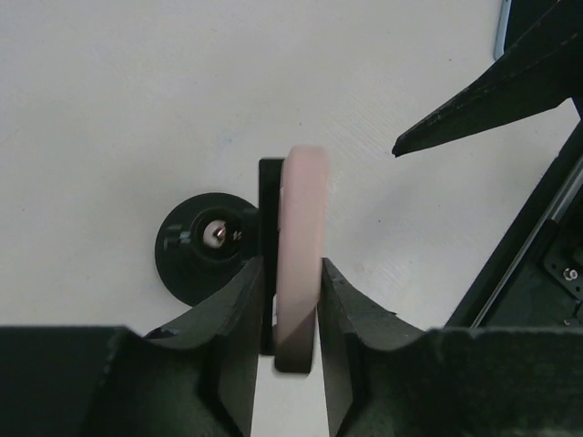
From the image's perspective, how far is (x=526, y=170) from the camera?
434 mm

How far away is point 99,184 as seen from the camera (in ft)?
1.093

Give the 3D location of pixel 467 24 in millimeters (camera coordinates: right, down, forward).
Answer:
(220, -253, 447)

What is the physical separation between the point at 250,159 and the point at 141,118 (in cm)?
11.3

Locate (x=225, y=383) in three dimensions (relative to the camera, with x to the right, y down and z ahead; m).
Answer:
(-0.013, 0.030, 0.066)

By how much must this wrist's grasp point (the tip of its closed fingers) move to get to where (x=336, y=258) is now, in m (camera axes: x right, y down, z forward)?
(0.046, 0.018, 0.220)

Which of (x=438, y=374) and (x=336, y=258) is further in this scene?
(x=336, y=258)

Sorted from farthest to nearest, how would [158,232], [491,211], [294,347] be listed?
[491,211]
[158,232]
[294,347]

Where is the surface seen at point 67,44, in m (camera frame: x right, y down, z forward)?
(-0.221, -0.176, 0.345)

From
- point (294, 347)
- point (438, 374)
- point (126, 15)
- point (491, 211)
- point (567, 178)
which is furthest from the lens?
point (567, 178)

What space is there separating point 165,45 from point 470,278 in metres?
0.412

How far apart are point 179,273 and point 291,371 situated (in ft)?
0.782

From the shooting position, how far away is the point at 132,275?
1.075 ft

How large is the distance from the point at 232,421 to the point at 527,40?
0.147m

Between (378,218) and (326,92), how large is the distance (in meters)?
0.151

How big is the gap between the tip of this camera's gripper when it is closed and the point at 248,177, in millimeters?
227

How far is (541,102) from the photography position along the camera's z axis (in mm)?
144

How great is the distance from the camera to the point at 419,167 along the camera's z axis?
0.404 metres

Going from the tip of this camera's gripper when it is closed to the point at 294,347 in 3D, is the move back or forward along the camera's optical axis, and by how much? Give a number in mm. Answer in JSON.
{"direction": "back", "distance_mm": 39}

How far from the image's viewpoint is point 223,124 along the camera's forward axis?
36.5cm

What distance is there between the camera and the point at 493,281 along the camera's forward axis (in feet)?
1.334

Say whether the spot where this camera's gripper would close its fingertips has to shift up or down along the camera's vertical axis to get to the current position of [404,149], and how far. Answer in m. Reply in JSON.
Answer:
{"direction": "up", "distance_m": 0.050}

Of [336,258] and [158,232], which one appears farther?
[336,258]

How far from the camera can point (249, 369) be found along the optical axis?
9.7cm

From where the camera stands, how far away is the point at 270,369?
1.116 feet

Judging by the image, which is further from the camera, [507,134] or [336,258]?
[507,134]

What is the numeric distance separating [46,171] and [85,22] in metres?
0.156
